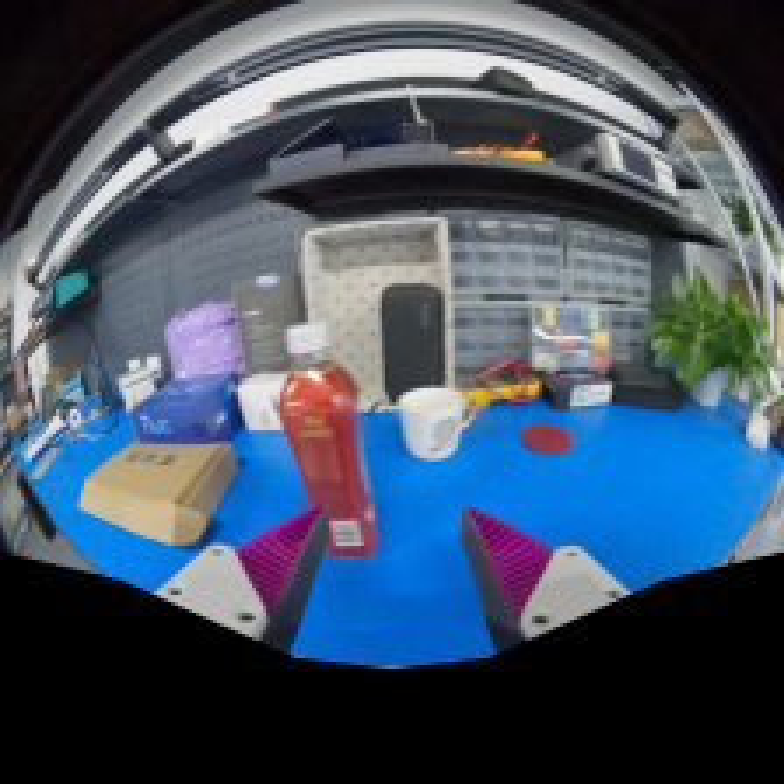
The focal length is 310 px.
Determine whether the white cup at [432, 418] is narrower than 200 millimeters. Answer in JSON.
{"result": true}
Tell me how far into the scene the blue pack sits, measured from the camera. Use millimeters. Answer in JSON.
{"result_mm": 419}
